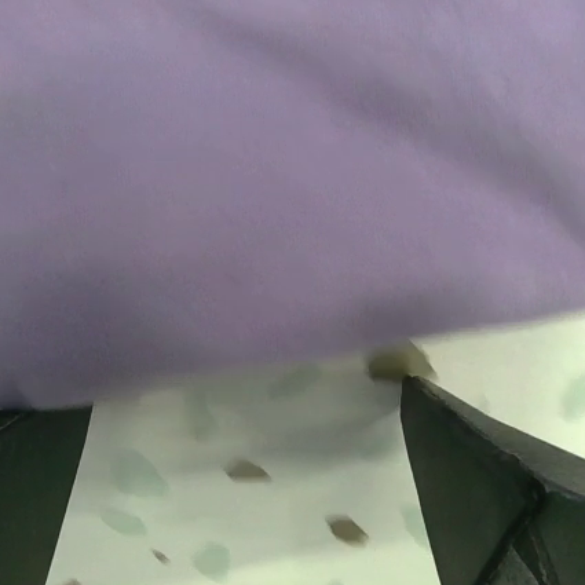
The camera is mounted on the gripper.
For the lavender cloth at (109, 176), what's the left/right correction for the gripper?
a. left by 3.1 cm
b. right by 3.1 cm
a
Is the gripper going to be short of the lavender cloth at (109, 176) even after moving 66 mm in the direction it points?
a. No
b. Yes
a
